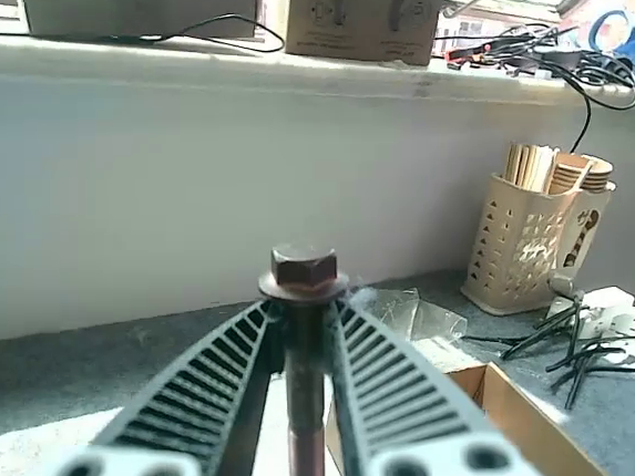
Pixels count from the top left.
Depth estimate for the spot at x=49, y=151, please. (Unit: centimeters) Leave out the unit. 40.1
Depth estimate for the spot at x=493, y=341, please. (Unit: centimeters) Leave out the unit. 55.6
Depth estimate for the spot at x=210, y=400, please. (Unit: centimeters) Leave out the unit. 9.3
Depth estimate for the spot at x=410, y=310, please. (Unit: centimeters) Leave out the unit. 53.7
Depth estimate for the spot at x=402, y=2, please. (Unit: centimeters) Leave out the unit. 55.1
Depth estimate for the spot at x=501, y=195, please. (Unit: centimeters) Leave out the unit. 57.3
